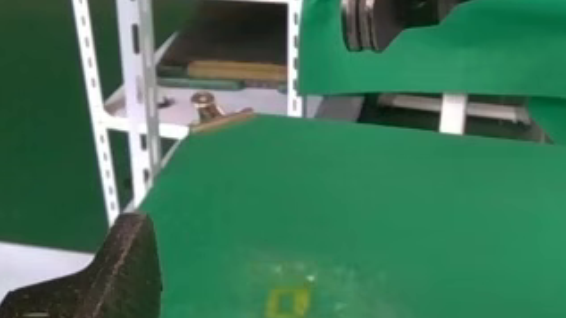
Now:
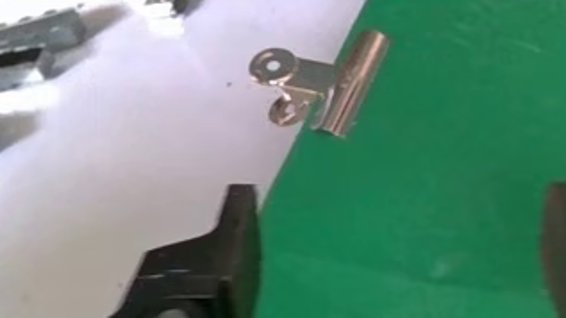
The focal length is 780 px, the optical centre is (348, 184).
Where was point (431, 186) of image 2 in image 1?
out of view
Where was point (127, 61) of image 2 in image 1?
out of view
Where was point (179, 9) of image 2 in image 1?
out of view
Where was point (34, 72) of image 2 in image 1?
out of view
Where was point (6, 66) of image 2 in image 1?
out of view
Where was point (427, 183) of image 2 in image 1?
out of view
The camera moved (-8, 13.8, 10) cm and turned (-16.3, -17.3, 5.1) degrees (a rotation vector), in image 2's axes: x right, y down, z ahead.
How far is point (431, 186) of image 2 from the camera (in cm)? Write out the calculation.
Match in image 1: out of view, so can't triangulate
Depth by eye ≈ 34.1 cm
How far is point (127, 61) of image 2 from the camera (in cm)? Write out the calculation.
Match in image 1: out of view, so can't triangulate
Depth by eye ≈ 65.1 cm
